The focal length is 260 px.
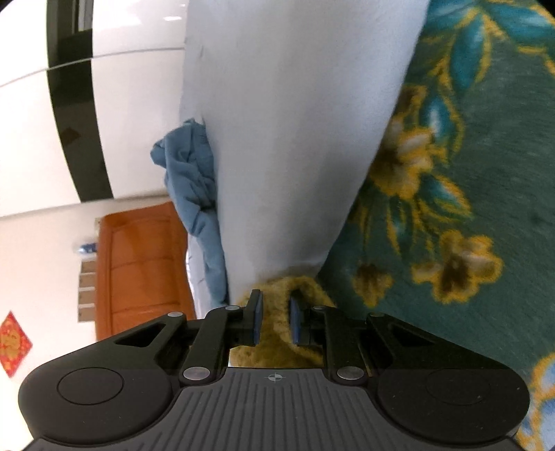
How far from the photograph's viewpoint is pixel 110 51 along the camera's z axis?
843 millimetres

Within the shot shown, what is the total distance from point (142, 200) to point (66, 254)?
67.5 cm

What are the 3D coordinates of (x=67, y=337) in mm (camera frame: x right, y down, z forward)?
(-1206, 568, 1036)

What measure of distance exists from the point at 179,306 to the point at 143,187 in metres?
0.93

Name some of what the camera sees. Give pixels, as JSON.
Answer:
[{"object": "pale pillow", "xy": [295, 139]}, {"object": "floral blanket", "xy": [486, 173]}]

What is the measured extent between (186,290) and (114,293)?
1.314 ft

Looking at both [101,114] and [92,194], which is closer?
[101,114]

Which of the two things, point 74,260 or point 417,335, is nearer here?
point 417,335

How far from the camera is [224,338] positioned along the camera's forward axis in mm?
75

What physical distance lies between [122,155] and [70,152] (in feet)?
1.22

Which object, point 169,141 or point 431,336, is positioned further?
point 169,141

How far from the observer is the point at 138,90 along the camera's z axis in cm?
108.2

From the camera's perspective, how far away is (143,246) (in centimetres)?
131.3

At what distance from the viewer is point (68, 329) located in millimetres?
1064

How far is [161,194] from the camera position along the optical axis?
1711mm

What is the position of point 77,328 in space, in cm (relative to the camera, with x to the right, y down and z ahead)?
(-114.3, 51.6, 109.0)

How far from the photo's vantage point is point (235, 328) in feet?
0.29

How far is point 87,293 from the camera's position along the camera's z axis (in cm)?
122.5
